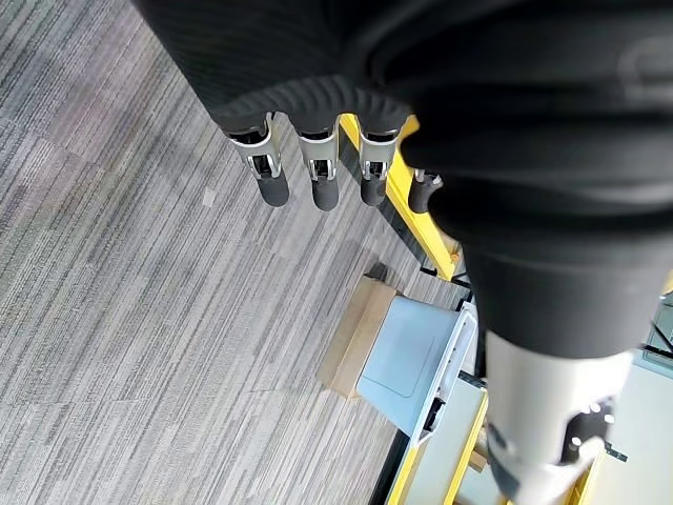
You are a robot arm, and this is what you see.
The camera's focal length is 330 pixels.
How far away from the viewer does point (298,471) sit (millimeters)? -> 1177 mm
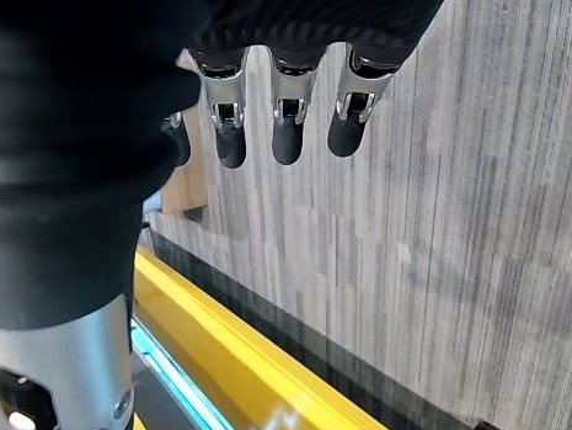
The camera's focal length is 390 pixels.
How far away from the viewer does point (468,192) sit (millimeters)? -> 580 mm
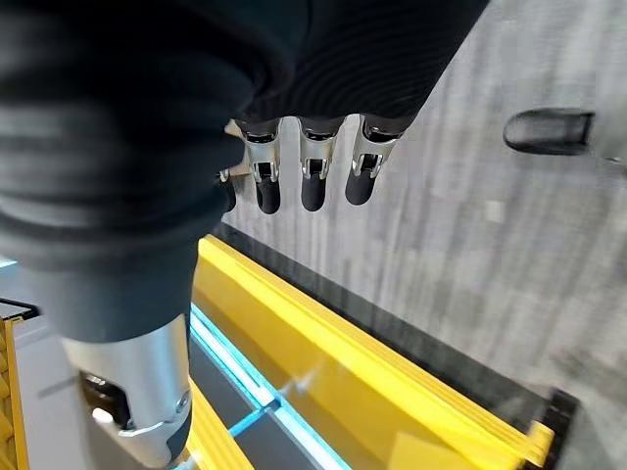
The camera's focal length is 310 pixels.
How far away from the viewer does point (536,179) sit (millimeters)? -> 478 mm
